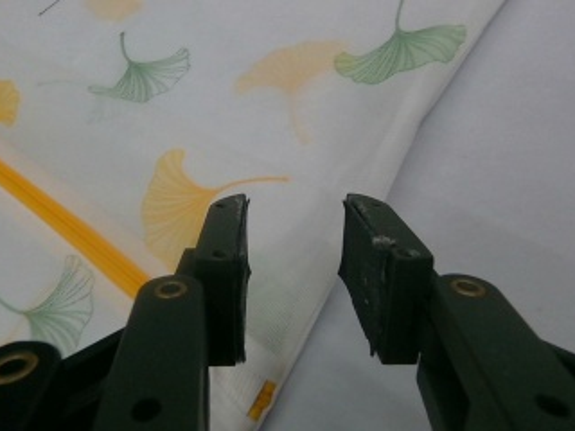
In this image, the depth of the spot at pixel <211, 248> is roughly 0.079 metres.
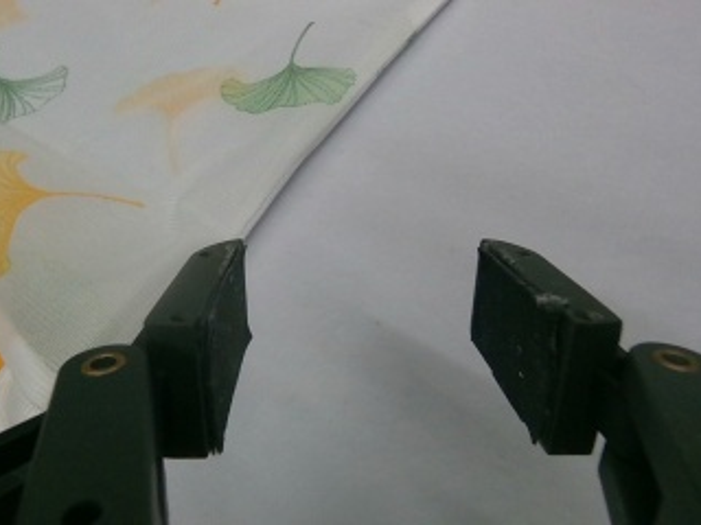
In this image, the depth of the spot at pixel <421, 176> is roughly 0.164 metres.
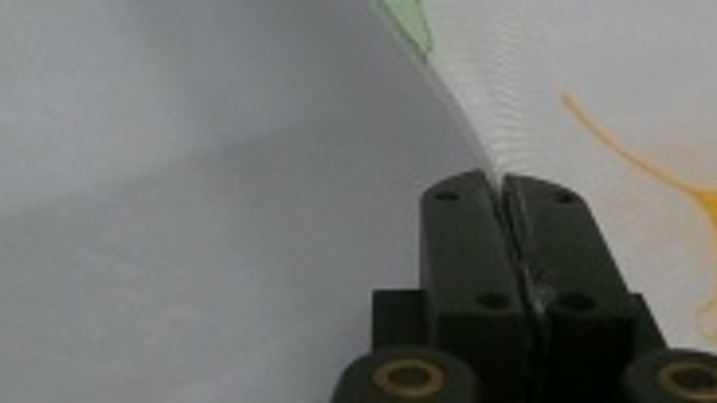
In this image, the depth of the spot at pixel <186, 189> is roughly 0.128 metres.
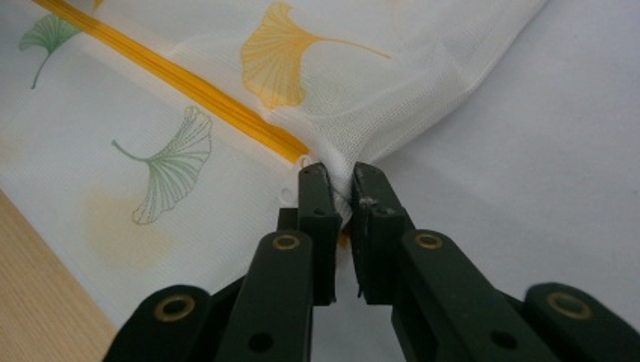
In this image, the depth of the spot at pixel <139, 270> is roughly 0.144 metres.
